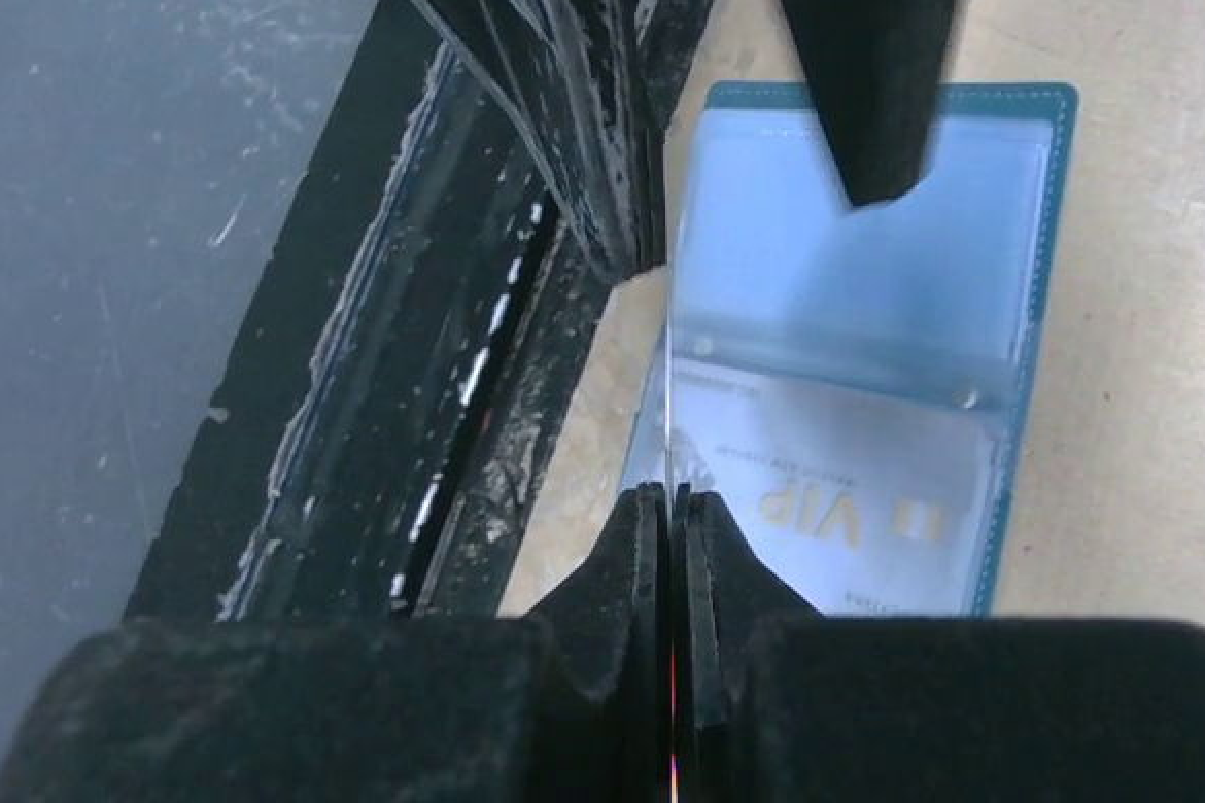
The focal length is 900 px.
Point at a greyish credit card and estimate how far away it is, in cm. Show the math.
Location: (849, 472)
Endpoints: (674, 471), (987, 526)
Size in the image = √((987 − 674)² + (526 − 471)²) = 318 px
True size ≈ 8.0 cm
Depth = focal length × true size ÷ size in the image = 900 × 8.0 ÷ 318 = 22.6 cm
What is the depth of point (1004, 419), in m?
0.21
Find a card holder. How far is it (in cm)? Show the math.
Location: (843, 365)
Endpoints: (670, 296), (1032, 365)
Size in the image = √((1032 − 670)² + (365 − 296)²) = 369 px
True size ≈ 9.8 cm
Depth = focal length × true size ÷ size in the image = 900 × 9.8 ÷ 369 = 23.9 cm
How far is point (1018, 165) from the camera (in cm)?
21.7
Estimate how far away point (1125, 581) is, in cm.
19.8
